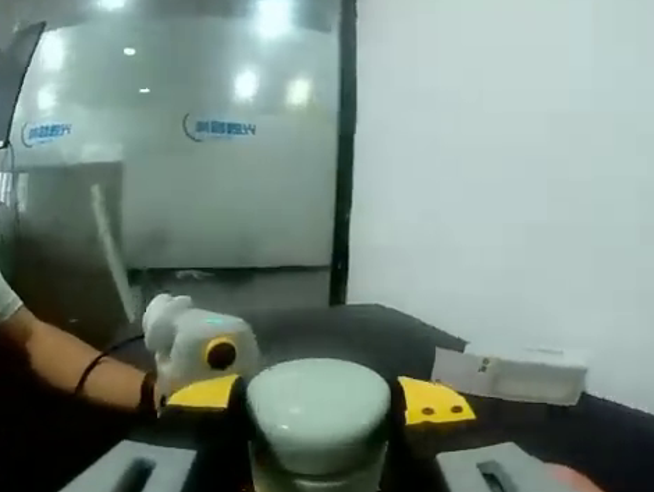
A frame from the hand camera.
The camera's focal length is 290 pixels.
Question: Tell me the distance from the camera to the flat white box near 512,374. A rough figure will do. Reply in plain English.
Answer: Relative to the camera, the flat white box near 512,374 sits at a depth of 32 centimeters.

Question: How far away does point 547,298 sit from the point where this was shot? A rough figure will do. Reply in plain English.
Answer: Looking through the camera, point 547,298 is about 39 centimeters away.

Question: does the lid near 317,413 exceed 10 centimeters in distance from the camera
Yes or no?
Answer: no

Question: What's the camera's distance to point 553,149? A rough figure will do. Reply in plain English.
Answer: Point 553,149 is at a depth of 36 centimeters.

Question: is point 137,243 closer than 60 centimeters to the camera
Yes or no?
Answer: no

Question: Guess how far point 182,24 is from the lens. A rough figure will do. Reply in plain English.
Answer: Along the camera's viewing axis, point 182,24 is 73 centimeters out.

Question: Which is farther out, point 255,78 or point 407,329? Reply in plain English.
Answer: Given point 255,78 and point 407,329, the farther one from the lens is point 255,78.

